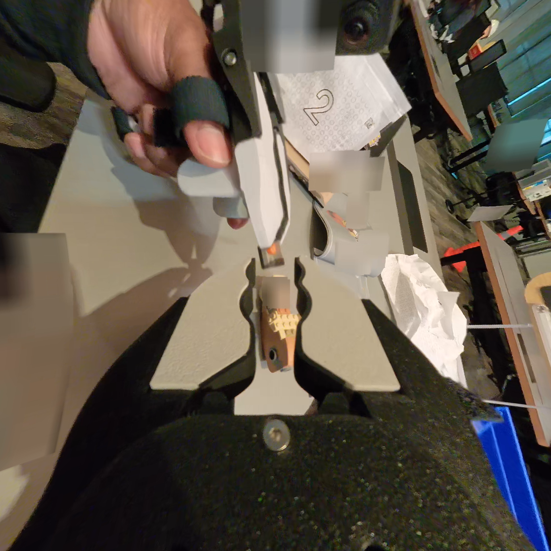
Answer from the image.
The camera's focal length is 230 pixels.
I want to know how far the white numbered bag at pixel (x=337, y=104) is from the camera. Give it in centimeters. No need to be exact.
about 32 centimeters

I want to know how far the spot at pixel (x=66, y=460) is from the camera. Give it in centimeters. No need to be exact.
about 5 centimeters

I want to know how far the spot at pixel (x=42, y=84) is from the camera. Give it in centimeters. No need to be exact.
about 26 centimeters

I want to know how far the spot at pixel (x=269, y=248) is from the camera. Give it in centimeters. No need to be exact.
about 14 centimeters

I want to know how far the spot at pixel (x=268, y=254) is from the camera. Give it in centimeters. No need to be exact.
about 14 centimeters

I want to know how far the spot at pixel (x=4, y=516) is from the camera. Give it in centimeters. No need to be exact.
about 13 centimeters

